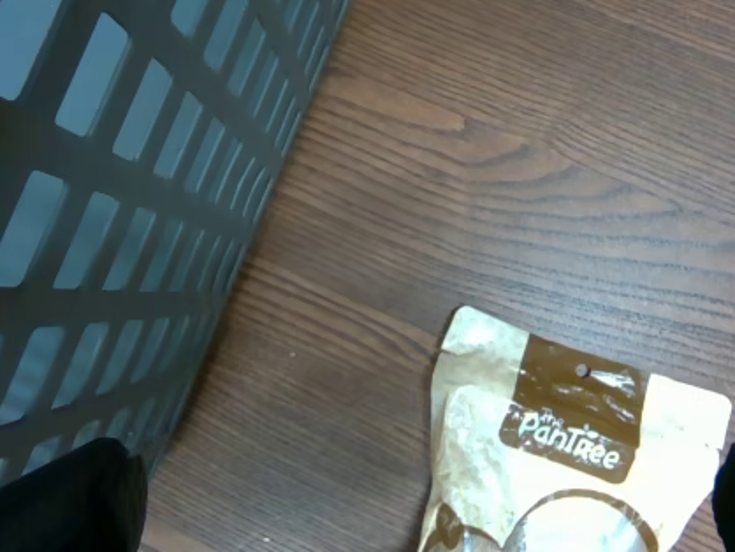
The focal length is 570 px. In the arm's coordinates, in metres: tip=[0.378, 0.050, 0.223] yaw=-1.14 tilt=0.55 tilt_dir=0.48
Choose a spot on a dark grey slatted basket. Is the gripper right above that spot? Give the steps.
Dark grey slatted basket: at (81, 85)
Going straight down, the gripper lands at: (422, 371)
Offset right in the image ~ -0.071 m
Offset up in the image ~ 0.077 m
Image right, in the arm's axes = (cos(yaw), sin(yaw)) = (cos(-1.14), sin(-1.14)) = (0.418, -0.909)
Image up, in the arm's axes = (-sin(yaw), cos(yaw)) = (0.909, 0.418)
Move = offset right * image right + offset up * image up = -0.071 * (0.418, -0.909) + 0.077 * (0.909, 0.418) = (0.040, 0.097) m
Target = tip + move = (0.378, 0.050) + (0.040, 0.097) = (0.418, 0.147) m
Distance to move = sqrt(0.040**2 + 0.097**2) = 0.105 m
Lined up (within 0.02 m)? 0.105 >= 0.02, so no
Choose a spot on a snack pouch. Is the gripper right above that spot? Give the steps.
Snack pouch: at (577, 440)
Going straight down, the gripper lands at: (422, 371)
Offset right in the image ~ 0.082 m
Offset up in the image ~ -0.033 m
Image right, in the arm's axes = (cos(yaw), sin(yaw)) = (cos(-1.14), sin(-1.14)) = (0.418, -0.909)
Image up, in the arm's axes = (-sin(yaw), cos(yaw)) = (0.909, 0.418)
Move = offset right * image right + offset up * image up = 0.082 * (0.418, -0.909) + (-0.033) * (0.909, 0.418) = (0.004, -0.088) m
Target = tip + move = (0.378, 0.050) + (0.004, -0.088) = (0.382, -0.038) m
Distance to move = sqrt(0.004**2 + (-0.088)**2) = 0.088 m
Lined up (within 0.02 m)? 0.088 >= 0.02, so no
